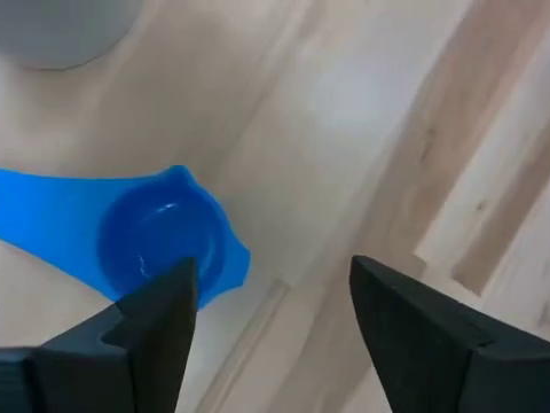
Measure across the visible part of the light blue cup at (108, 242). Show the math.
True size ≈ 5.0 cm
Opposite edges: (105, 294), (114, 179)
Size in pixels = sqrt((114 - 105)^2 + (294 - 179)^2) = 115 px
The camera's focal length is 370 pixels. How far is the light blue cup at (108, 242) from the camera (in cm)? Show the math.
Distance from the camera = focal length * true size / size in pixels = 370 * 5.0 / 115 = 16.1 cm
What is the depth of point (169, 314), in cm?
7.5
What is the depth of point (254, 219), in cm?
19.0
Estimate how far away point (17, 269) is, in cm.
18.3
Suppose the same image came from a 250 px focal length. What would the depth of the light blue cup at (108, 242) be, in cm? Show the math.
Distance from the camera = focal length * true size / size in pixels = 250 * 5.0 / 115 = 10.9 cm
